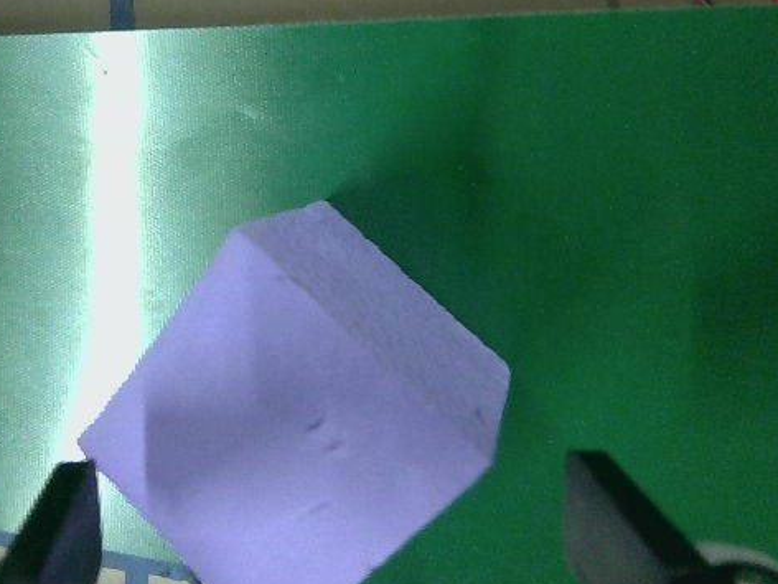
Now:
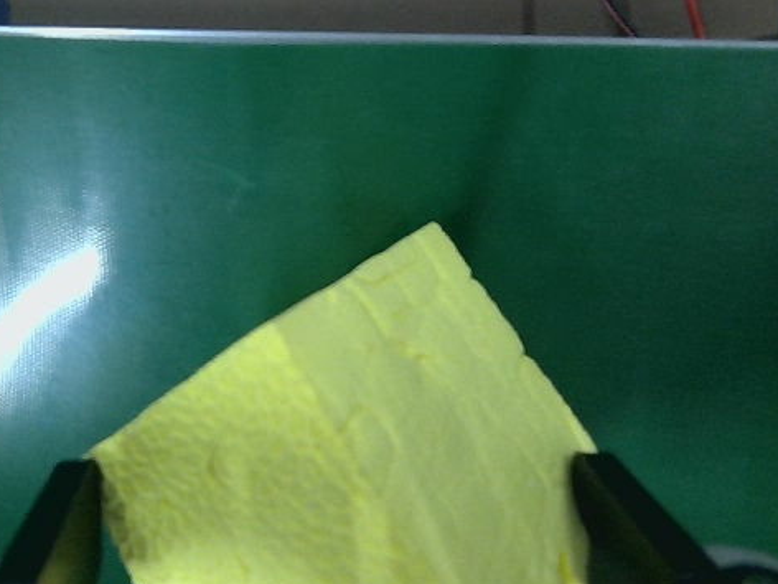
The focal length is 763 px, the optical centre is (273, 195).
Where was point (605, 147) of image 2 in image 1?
[687, 106]
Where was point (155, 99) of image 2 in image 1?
[277, 84]
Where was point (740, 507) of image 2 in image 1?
out of view
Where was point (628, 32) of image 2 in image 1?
[710, 8]
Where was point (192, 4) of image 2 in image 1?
[296, 7]
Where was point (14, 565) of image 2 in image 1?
on the gripper
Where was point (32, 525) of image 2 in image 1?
on the gripper
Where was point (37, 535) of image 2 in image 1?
on the gripper
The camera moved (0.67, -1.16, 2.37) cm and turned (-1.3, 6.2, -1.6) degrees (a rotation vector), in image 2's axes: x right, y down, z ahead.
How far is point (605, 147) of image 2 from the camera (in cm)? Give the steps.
Same point in image 1: (687, 106)
Lens distortion: small
Corrected for the turn = (687, 106) rotated by (1.3, -6.2, 1.6) degrees = (589, 103)
Parallax in y = 103 - 147 = -44 px
Pixels from centre = 103 - 195 = -92 px
Depth = (focal length * move down - pixels from centre * move ahead) / parallax = (763 * (-1.16) - (-92) * 2.37) / (-44) = (-885.08 - (-218.04)) / (-44) = -667.04 / (-44) = 15.2 cm
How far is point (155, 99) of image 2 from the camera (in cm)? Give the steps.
Same point in image 1: (277, 84)
Lens distortion: small
Corrected for the turn = (277, 84) rotated by (1.3, -6.2, 1.6) degrees = (197, 65)
Parallax in x = 197 - 155 = 42 px
Pixels from centre = 197 - 273 = -76 px
Depth = (focal length * move right - pixels from centre * move ahead) / parallax = (763 * 0.67 - (-76) * 2.37) / 42 = (511.21 - (-180.12)) / 42 = 691.33 / 42 = 16.5 cm
